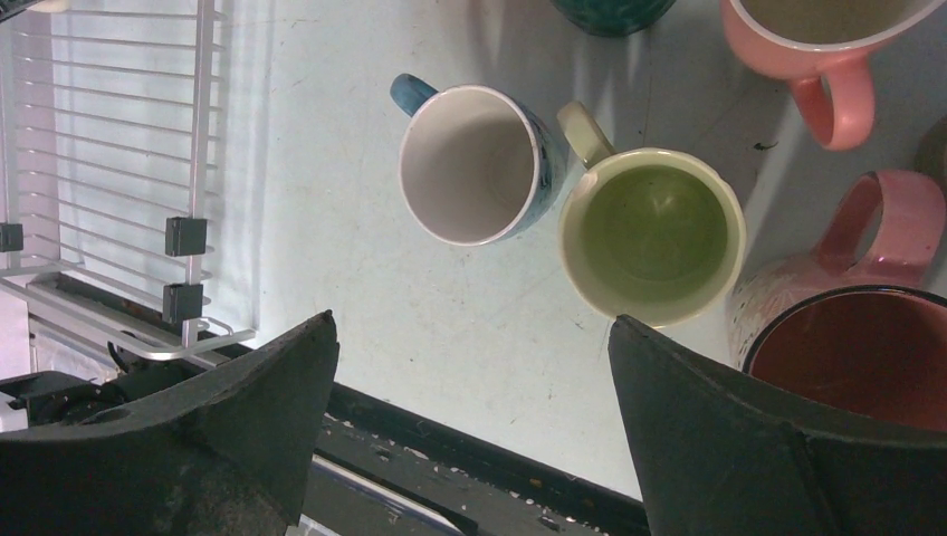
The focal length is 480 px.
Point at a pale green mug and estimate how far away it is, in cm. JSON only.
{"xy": [652, 226], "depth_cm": 31.0}
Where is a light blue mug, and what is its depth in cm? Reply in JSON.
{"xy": [481, 168], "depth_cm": 33.0}
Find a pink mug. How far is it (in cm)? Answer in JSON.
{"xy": [902, 192], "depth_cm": 17.7}
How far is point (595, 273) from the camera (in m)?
0.274
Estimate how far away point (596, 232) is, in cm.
29.9
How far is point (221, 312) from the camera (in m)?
0.495
